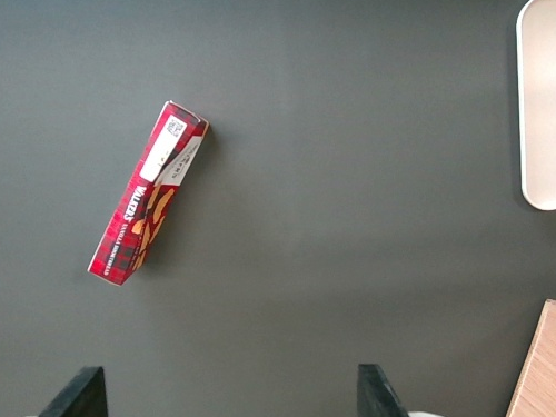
What's the camera's distance to the spot at pixel 26,130?
Estimated at 54.6 cm.
Find the distance between the spot at pixel 198,23 and the camera.
53.9 cm, roughly.
Tell me the distance from the viewpoint to the spot at pixel 495,191.
Depth: 58.1 cm.
So how far is the spot at pixel 22,164 from the spot at pixel 26,130?
Close to 4.3 cm.
